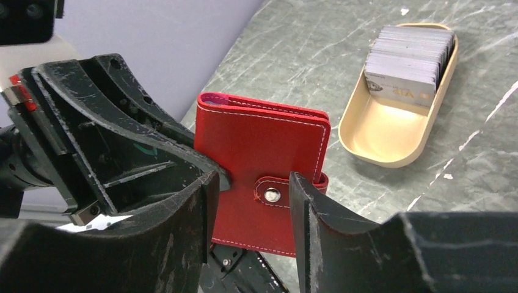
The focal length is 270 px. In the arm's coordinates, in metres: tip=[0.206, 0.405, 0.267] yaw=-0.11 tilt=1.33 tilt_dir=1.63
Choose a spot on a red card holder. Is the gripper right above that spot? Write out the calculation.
Red card holder: at (263, 137)
Where the gripper would land: (262, 182)
Offset right in the picture ~ 0.012 m
Offset up in the picture ~ 0.019 m
Picture right, in the arm's axes = (cos(yaw), sin(yaw)) = (cos(-0.11), sin(-0.11)) = (0.994, -0.110)
Picture up, in the arm's axes = (-sin(yaw), cos(yaw)) = (0.110, 0.994)
Move = offset right * picture right + offset up * picture up = 0.012 * (0.994, -0.110) + 0.019 * (0.110, 0.994) = (0.014, 0.018) m
Goal = tip + move = (0.206, 0.405) + (0.014, 0.018) = (0.220, 0.423) m
Distance to move = sqrt(0.014**2 + 0.018**2) = 0.023 m
Lined up (within 0.02 m)? 0.023 >= 0.02, so no
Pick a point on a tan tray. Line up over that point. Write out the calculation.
Tan tray: at (385, 125)
Where the gripper would land: (262, 182)
Offset right in the picture ~ 0.040 m
Offset up in the picture ~ 0.128 m
Picture right, in the arm's axes = (cos(yaw), sin(yaw)) = (cos(-0.11), sin(-0.11)) = (0.994, -0.110)
Picture up, in the arm's axes = (-sin(yaw), cos(yaw)) = (0.110, 0.994)
Move = offset right * picture right + offset up * picture up = 0.040 * (0.994, -0.110) + 0.128 * (0.110, 0.994) = (0.054, 0.123) m
Goal = tip + move = (0.206, 0.405) + (0.054, 0.123) = (0.260, 0.528) m
Distance to move = sqrt(0.054**2 + 0.123**2) = 0.134 m
Lined up already (within 0.02 m)? 0.134 >= 0.02, so no
